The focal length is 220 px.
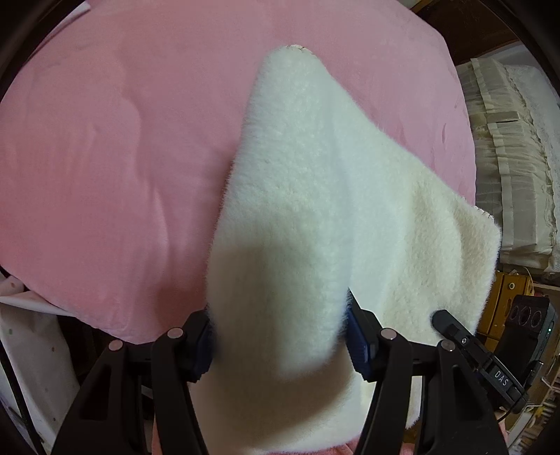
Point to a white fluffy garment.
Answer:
[315,196]

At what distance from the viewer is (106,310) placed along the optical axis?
23.5 cm

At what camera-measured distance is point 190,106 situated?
0.256 meters

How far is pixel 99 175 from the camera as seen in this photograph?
222mm

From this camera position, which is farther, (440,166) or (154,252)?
(440,166)

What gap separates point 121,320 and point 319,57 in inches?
22.93

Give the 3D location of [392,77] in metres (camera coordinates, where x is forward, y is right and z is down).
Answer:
(0.368, 0.281, -0.393)

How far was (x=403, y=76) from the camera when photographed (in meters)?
0.381

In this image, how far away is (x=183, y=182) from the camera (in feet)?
0.855

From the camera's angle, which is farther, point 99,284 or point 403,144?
point 403,144

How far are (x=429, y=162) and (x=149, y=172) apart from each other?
552 millimetres

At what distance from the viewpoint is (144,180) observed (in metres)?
0.245

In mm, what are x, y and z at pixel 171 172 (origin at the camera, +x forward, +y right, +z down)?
(256, -144, -86)

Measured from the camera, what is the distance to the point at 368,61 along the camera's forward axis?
350 mm

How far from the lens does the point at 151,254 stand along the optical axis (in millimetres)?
251

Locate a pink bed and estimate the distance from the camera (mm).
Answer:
(105, 147), 221 mm

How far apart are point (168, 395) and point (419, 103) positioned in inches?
25.93

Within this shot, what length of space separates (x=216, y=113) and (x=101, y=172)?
0.193m

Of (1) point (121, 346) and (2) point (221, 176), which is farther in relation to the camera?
(2) point (221, 176)
